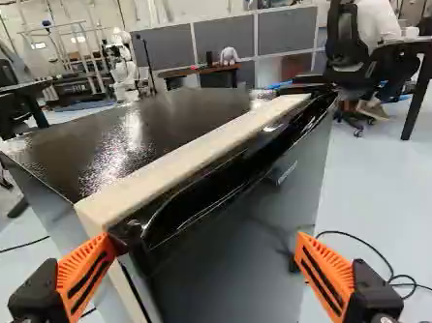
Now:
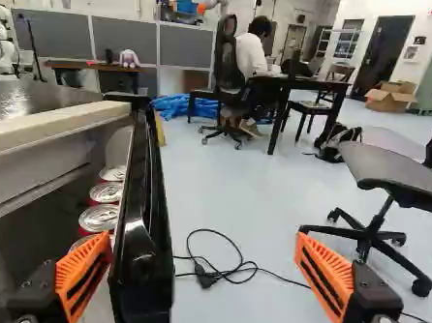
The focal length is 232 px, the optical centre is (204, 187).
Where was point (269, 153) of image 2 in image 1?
[404, 138]
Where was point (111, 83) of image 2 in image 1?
[213, 83]
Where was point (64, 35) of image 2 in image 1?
[171, 46]
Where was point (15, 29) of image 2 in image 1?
[134, 49]
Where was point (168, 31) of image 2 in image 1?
[266, 18]
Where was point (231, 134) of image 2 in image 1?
[347, 120]
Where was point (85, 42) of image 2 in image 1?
[189, 48]
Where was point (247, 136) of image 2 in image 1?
[368, 120]
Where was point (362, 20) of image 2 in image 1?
out of view
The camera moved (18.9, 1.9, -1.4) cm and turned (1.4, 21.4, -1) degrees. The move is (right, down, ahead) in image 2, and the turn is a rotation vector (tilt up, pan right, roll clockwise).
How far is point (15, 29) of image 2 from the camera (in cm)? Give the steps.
In image 1: (134, 49)
Lens distortion: too large to triangulate
Depth ≈ 249.0 cm
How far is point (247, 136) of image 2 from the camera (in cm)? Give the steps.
In image 1: (368, 120)
Lens distortion: small
Without the rotation = (368, 120) rotated by (-1.4, -21.4, 1) degrees = (262, 138)
Disparity in x = 262 - 247 = 15 px
Pixels from centre = 262 - 204 = 58 px
Depth = (focal length · move right - pixels from centre · move ahead) / disparity = (232 · 18.9 - 58 · (-1.4)) / 15 = (4384.8 - (-81.2)) / 15 = 4466 / 15 = 297.7 cm
